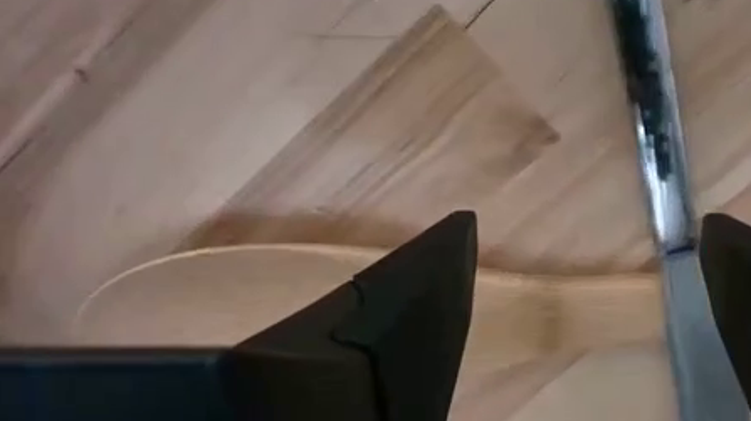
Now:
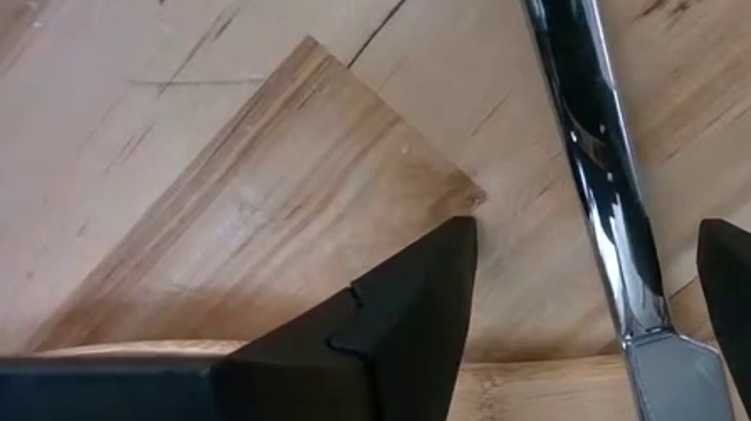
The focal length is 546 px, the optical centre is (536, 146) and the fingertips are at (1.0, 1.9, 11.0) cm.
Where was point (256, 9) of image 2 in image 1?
out of view
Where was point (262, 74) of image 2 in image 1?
[397, 33]
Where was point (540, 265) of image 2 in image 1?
[596, 194]
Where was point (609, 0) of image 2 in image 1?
out of view
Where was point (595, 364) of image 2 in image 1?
[637, 278]
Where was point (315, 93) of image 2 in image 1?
[436, 49]
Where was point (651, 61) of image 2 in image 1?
[692, 35]
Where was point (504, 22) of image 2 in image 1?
[586, 1]
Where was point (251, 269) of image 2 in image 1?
[365, 192]
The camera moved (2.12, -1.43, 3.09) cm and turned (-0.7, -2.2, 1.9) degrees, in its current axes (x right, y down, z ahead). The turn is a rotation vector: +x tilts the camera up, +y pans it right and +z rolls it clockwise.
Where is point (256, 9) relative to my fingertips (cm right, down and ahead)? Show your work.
In image 1: out of view, so can't triangulate
Estimated depth ≈ 9.4 cm
Right of the camera = (x - centre x) · depth / focal length = (256 - 536) · 9.4 / 546 = -4.8 cm
Down from the camera = (y - centre y) · depth / focal length = (9 - 146) · 9.4 / 546 = -2.4 cm
From the fingertips = (right, down, depth) - fingertips = (-4.8, -2.4, 9.4) - (1.0, 1.9, 11.0) = (-5.8, -4.3, -1.6) cm
Is that point where the fingertips would close? no
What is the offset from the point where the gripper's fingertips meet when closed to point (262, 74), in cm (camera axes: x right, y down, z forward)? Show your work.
In image 1: (397, 33)
Lens distortion: small
Without the rotation = (397, 33) rotated by (0.7, 2.2, -1.9) degrees = (415, 31)
Shift in x = 415 - 262 = 153 px
Pixels from centre = 415 - 536 = -121 px
Depth = (focal length · move right - pixels from centre · move ahead) / shift = (546 · 2.12 - (-121) · 3.09) / 153 = (1157.52 - (-373.89)) / 153 = 1531.41 / 153 = 10.0 cm
Right of the camera = (x - centre x) · depth / focal length = (262 - 536) · 10.0 / 546 = -5.0 cm
Down from the camera = (y - centre y) · depth / focal length = (74 - 146) · 10.0 / 546 = -1.3 cm
From the fingertips = (right, down, depth) - fingertips = (-5.0, -1.3, 10.0) - (1.0, 1.9, 11.0) = (-6.0, -3.2, -1.0) cm
Is that point where the fingertips would close? no
